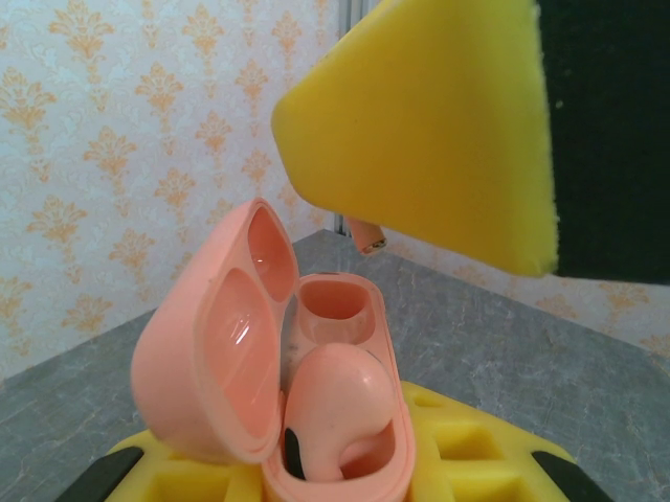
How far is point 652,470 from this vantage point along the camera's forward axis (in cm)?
37.2

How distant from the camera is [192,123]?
1.756 ft

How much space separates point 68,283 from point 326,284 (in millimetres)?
487

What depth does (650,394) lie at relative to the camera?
0.45 meters

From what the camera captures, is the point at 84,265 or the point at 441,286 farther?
the point at 441,286

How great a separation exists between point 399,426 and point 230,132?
58.0 cm

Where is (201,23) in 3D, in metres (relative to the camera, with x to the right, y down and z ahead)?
(-0.158, -0.281, 0.502)

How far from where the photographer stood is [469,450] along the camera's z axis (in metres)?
0.07

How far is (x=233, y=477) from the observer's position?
5.8cm

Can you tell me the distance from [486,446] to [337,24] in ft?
2.42

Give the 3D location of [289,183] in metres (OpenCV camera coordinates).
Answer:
(-0.070, -0.118, 0.709)

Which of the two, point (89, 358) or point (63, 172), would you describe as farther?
point (89, 358)

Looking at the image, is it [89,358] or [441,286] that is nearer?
[89,358]

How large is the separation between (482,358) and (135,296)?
1.483ft

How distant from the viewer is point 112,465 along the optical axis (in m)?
0.06

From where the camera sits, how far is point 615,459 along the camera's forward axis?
0.38m

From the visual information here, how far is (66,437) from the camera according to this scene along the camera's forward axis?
0.39 m

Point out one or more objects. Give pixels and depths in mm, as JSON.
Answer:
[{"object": "open charging case", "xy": [236, 357], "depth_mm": 64}, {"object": "seated earbud", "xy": [340, 402], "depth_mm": 55}]
